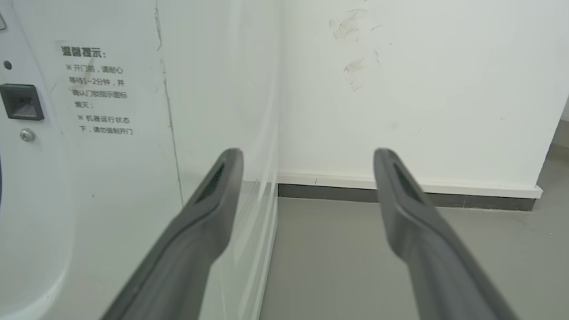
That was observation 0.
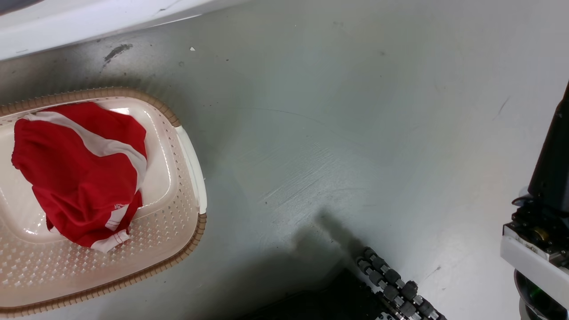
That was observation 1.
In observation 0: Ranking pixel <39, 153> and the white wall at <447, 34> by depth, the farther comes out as the white wall at <447, 34>.
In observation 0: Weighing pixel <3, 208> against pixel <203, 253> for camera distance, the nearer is pixel <203, 253>.
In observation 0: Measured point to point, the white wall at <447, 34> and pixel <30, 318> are 0.817 m apart.
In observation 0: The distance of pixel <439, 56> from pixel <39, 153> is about 0.752 m.
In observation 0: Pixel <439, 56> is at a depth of 0.723 m.
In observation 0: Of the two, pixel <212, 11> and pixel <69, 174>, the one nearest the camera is pixel <69, 174>.
